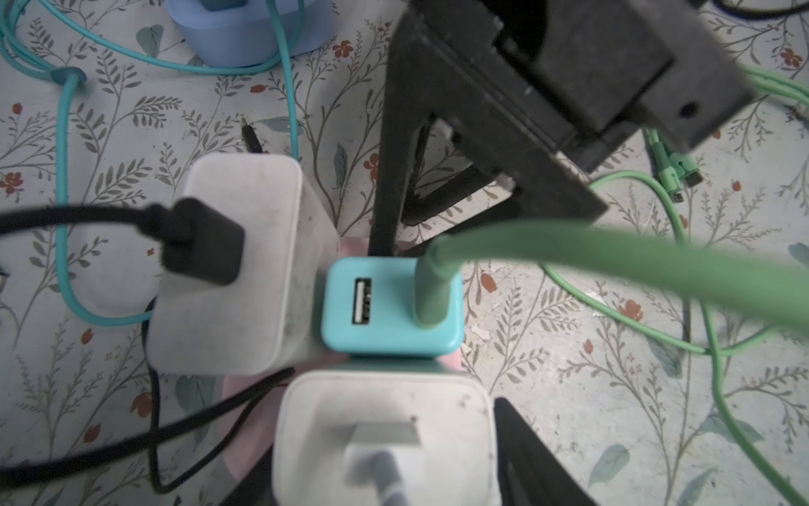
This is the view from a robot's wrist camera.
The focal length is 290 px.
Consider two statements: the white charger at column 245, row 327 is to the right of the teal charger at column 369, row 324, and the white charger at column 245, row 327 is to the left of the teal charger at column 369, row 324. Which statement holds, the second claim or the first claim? The second claim
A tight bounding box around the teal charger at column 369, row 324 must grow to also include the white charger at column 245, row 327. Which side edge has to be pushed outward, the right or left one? Left
